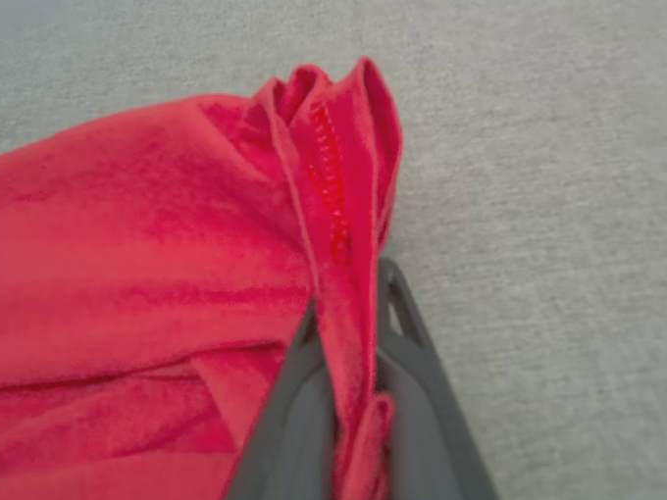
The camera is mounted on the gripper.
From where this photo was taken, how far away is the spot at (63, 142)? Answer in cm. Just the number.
14.6
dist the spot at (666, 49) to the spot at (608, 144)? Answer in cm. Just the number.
5.8
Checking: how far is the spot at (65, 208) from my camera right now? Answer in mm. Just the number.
144
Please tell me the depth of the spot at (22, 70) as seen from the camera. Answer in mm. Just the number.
207
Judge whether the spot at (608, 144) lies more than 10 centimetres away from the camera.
Yes
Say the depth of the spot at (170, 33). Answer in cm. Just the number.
20.7
